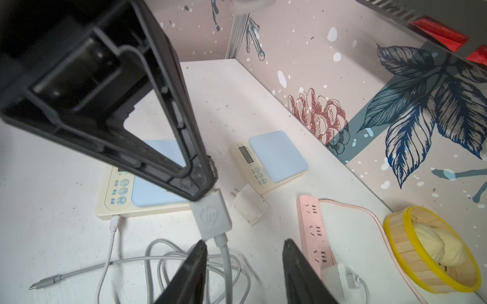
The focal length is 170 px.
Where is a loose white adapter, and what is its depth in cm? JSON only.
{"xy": [250, 204], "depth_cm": 30.2}
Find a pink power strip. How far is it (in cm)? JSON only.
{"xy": [314, 231], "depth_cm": 33.5}
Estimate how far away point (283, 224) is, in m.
0.357
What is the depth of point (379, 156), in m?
0.516
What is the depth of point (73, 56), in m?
0.062
